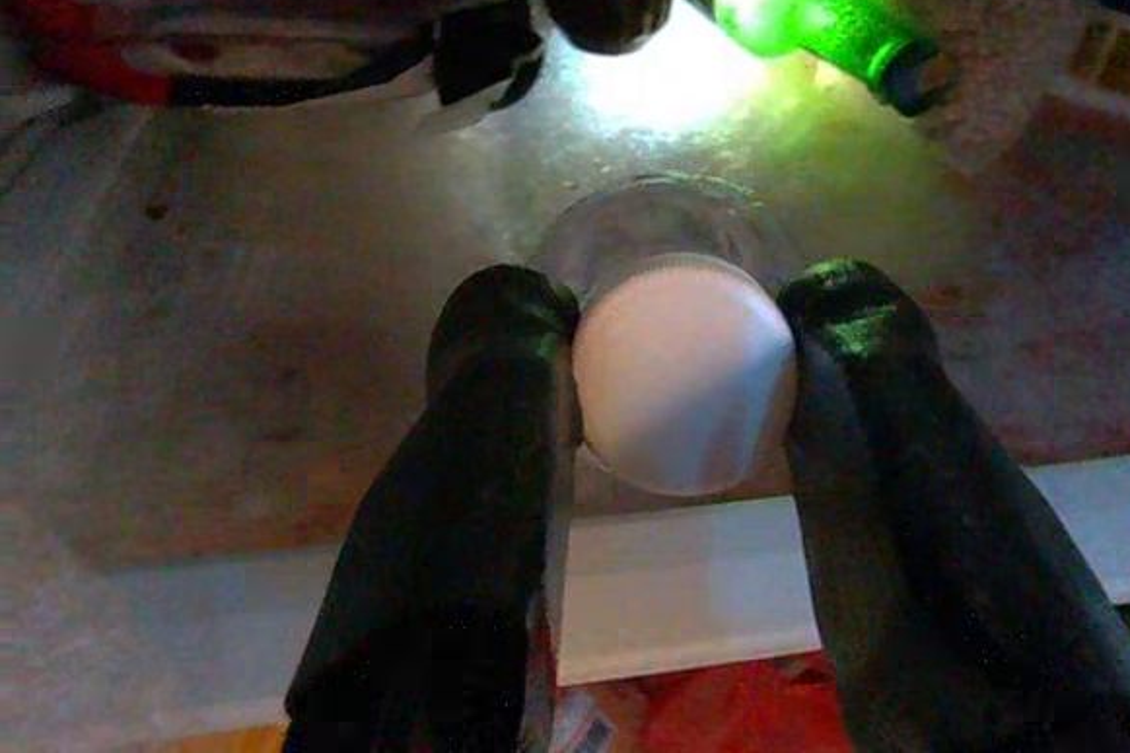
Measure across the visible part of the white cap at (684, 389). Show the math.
Physical span ≈ 2.8 cm
Edge pixels: (684, 255), (684, 495)
Span in the image = 495 − 255 = 240 px
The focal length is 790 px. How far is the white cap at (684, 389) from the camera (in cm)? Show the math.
Distance from the camera = focal length × physical span / span in the image = 790 × 2.8 / 240 = 9.2 cm
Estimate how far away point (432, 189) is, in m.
0.301
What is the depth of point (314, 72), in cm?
30.9
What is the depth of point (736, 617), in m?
0.179
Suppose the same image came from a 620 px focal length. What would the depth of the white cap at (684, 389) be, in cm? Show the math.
Distance from the camera = focal length × physical span / span in the image = 620 × 2.8 / 240 = 7.2 cm
